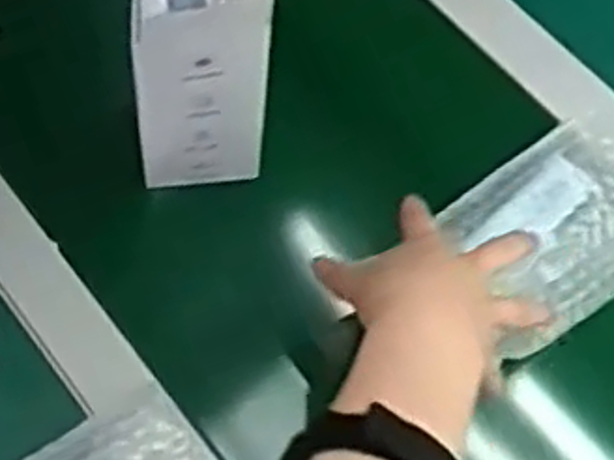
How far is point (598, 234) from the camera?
0.64 meters

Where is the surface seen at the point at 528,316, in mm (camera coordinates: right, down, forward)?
(113, 44, 599)

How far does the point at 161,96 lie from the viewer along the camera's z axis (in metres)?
0.56

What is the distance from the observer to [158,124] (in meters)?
0.59

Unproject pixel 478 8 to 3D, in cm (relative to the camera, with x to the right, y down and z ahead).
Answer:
(11.3, -15.0, 74.4)

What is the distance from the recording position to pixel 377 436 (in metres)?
0.40

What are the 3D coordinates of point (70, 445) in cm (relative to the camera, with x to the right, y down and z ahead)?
(-11.6, 10.4, 53.1)

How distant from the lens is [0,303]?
2.055ft

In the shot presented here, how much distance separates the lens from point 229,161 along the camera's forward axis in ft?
2.13

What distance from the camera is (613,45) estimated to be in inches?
31.79

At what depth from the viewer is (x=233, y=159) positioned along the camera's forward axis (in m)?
0.65

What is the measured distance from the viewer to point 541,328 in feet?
1.99
